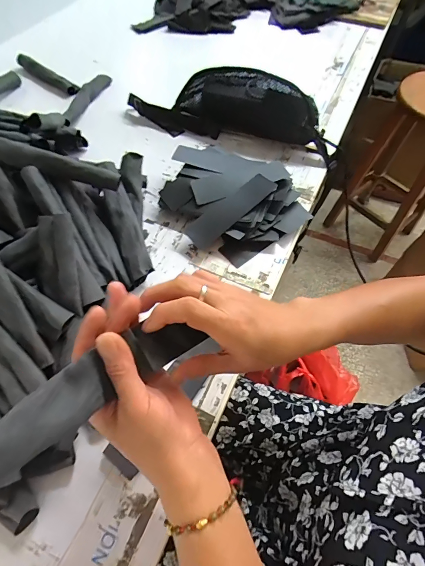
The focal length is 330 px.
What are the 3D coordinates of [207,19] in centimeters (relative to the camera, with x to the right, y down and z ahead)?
(-1.4, -70.0, 88.3)

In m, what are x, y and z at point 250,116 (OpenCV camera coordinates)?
(0.071, -0.314, 0.625)

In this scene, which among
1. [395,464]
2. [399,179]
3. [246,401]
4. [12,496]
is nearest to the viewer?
[395,464]

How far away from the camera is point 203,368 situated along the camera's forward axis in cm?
28.7

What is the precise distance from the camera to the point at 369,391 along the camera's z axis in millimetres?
1111

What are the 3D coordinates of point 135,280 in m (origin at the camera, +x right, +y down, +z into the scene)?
(-0.100, -0.003, 0.434)

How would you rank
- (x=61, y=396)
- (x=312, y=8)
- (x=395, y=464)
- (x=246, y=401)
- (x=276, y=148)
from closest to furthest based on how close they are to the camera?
(x=61, y=396) < (x=395, y=464) < (x=246, y=401) < (x=276, y=148) < (x=312, y=8)

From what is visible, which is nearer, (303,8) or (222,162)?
(222,162)

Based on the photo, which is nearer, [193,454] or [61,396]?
[61,396]

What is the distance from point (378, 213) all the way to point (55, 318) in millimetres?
1661

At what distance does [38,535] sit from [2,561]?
0.109ft

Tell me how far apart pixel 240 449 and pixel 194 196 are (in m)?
0.392

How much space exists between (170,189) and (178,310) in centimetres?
31.9

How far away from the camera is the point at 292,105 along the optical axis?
0.585 metres

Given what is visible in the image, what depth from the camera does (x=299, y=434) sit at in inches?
19.61

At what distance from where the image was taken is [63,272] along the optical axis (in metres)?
0.374

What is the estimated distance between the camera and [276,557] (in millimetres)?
378

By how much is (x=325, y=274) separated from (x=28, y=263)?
1.230 metres

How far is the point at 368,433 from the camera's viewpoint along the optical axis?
1.010 ft

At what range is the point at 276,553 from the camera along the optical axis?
1.256 feet

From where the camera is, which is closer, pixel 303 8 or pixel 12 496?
pixel 12 496

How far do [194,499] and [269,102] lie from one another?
2.060 feet

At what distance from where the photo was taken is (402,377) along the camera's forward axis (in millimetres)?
1103
